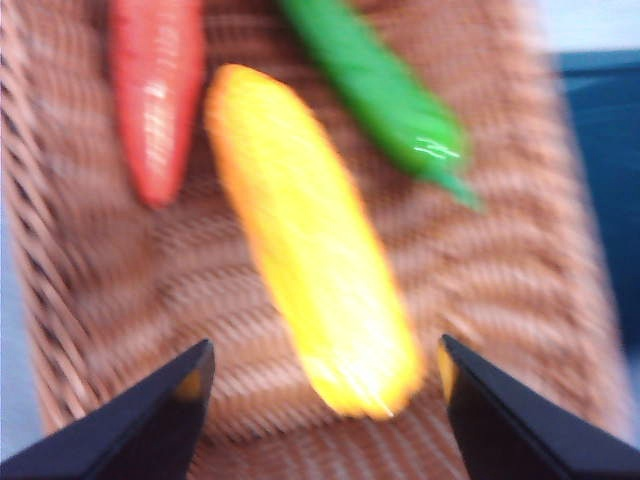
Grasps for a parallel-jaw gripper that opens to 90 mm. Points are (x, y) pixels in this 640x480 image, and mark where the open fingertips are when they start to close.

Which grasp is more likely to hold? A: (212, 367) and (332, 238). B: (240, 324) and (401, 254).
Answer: B

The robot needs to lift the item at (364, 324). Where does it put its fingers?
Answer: [[228, 266], [373, 209]]

